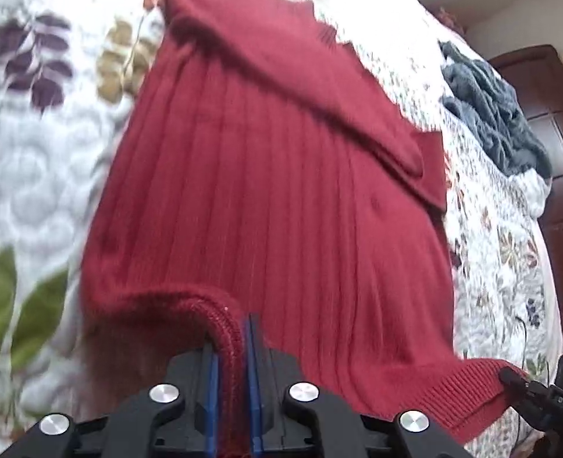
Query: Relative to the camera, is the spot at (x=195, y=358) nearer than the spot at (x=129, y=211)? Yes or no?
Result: Yes
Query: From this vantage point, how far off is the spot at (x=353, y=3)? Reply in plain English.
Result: The spot at (x=353, y=3) sits 715 mm from the camera.
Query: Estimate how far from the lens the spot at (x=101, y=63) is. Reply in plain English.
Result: The spot at (x=101, y=63) appears at a camera distance of 203 mm.
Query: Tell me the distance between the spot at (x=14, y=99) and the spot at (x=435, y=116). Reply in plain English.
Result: The actual distance between the spot at (x=14, y=99) and the spot at (x=435, y=116) is close to 771 mm.
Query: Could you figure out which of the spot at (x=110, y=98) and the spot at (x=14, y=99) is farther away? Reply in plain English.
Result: When the spot at (x=110, y=98) and the spot at (x=14, y=99) are compared by camera distance, the farther is the spot at (x=110, y=98).
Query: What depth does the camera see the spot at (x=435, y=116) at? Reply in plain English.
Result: The estimated depth of the spot at (x=435, y=116) from the camera is 714 mm.
